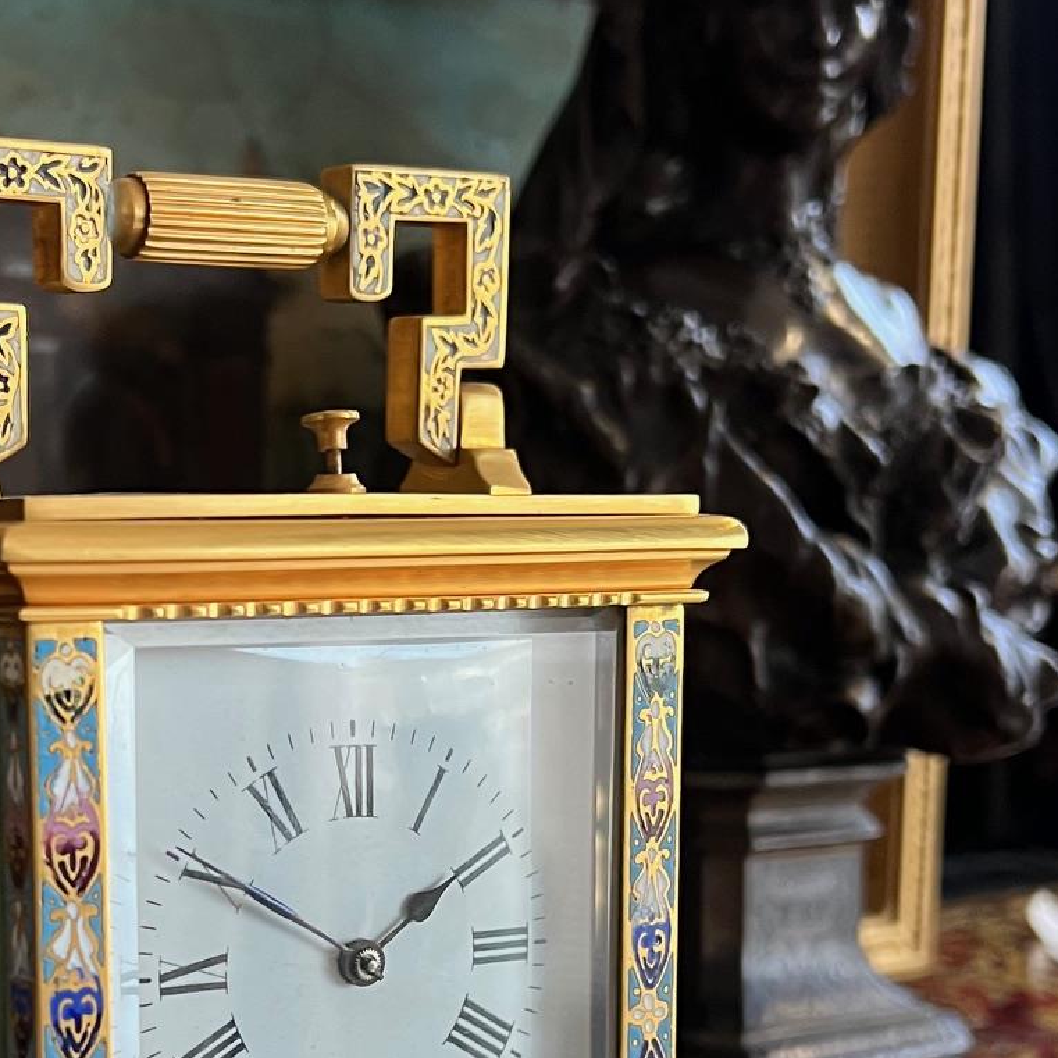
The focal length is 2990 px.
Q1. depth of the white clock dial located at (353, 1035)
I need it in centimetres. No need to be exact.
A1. 32 cm.

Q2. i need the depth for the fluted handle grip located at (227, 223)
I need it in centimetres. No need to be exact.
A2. 32 cm.

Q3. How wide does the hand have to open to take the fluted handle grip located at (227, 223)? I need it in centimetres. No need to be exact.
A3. 1 cm.

